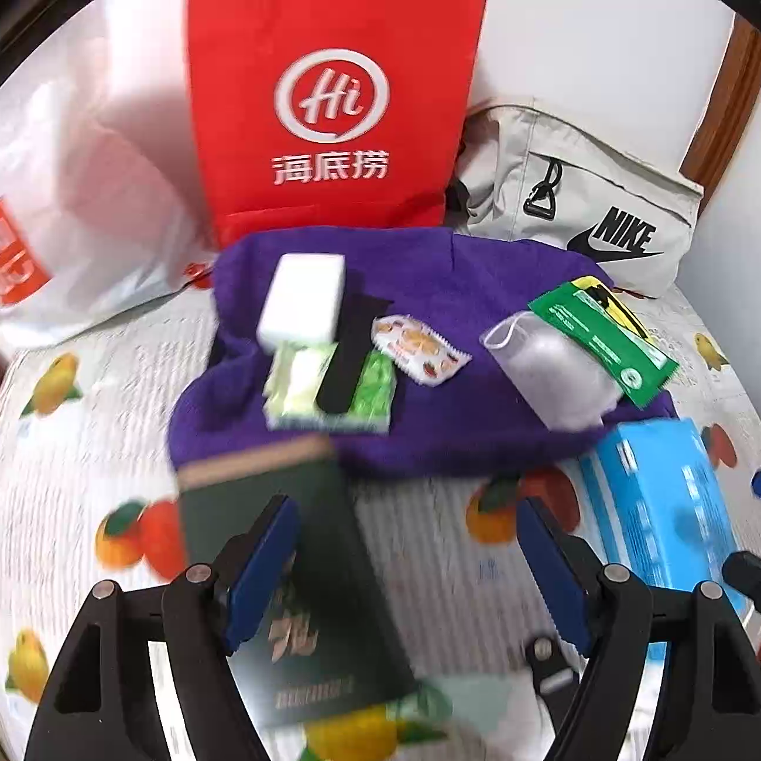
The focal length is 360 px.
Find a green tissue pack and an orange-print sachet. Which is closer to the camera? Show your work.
Green tissue pack: at (372, 393), depth ~ 21.3 cm
Orange-print sachet: at (415, 348), depth ~ 24.2 cm
Depths: 21.3 < 24.2
Closer to the camera: green tissue pack
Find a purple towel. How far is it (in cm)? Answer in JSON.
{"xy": [459, 292], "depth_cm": 30.1}
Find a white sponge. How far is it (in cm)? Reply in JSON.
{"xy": [302, 295], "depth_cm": 23.4}
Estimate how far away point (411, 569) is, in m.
0.189
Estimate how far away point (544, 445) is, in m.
0.206
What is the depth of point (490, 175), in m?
0.299
